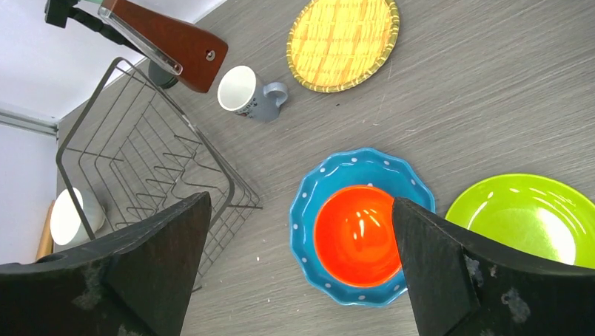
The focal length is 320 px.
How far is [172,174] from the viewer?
62.7 cm

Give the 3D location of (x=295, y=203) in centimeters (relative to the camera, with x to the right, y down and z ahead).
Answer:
(-0.2, 5.0, 45.1)

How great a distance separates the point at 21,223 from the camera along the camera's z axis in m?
0.822

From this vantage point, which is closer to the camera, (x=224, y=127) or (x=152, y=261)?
(x=152, y=261)

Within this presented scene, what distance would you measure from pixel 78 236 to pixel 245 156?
0.393m

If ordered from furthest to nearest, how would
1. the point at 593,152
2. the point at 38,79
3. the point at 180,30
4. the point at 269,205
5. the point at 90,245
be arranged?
the point at 38,79
the point at 180,30
the point at 269,205
the point at 593,152
the point at 90,245

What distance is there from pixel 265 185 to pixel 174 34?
0.973 feet

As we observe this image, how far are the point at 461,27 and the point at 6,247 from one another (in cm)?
105.4

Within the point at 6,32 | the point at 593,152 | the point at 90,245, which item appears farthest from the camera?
the point at 6,32

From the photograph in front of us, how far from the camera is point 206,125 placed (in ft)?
1.989

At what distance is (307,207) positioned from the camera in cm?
45.5

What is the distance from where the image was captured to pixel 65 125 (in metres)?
0.879

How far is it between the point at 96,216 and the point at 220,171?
32.8cm

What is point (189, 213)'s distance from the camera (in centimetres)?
12.7

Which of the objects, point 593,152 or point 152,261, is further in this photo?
point 593,152

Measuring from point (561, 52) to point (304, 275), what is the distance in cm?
41.5

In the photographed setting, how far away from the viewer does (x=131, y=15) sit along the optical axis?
0.483m

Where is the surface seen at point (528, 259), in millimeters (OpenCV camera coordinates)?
(56, 22, 76)

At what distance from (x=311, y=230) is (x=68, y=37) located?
66.8cm

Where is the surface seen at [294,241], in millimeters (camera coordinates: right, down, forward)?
(-3, 102, 442)

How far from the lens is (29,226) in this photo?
83.6 cm

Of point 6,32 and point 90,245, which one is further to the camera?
point 6,32

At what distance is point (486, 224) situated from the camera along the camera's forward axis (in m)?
0.346
